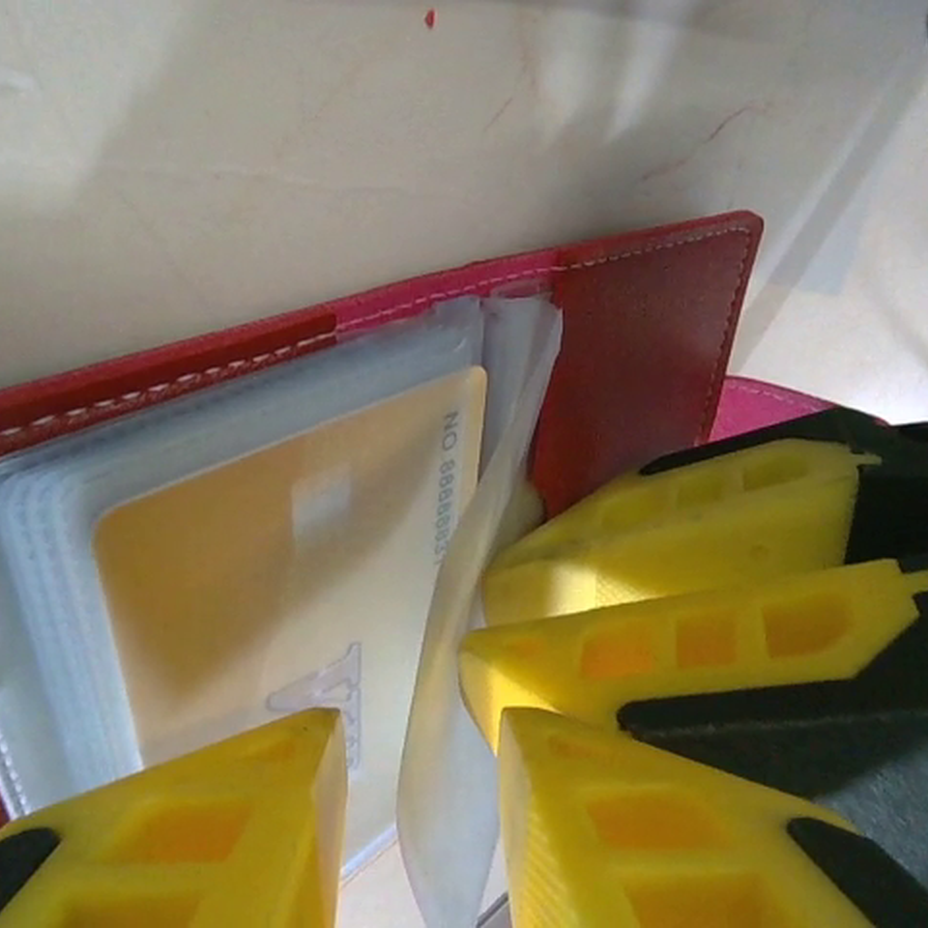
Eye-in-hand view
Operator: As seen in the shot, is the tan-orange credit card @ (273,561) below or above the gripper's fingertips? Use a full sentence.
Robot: The tan-orange credit card @ (273,561) appears above the gripper's fingertips in the shot.
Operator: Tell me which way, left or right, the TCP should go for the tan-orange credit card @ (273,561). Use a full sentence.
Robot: Horizontally, the tan-orange credit card @ (273,561) is offset from the gripper to the left.
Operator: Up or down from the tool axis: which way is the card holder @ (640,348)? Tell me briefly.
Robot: Move the gripper up.
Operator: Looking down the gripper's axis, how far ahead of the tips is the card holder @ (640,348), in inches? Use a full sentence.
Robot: The forward distance from the fingertips along the tool axis to the card holder @ (640,348) is 2.5 inches.
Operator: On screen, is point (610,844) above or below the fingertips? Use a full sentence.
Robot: Point (610,844) appears below the fingertips in the image.
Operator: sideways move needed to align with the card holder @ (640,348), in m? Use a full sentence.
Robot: The left/right gap between the gripper fingers and the card holder @ (640,348) measures 0.040 metres to the right.
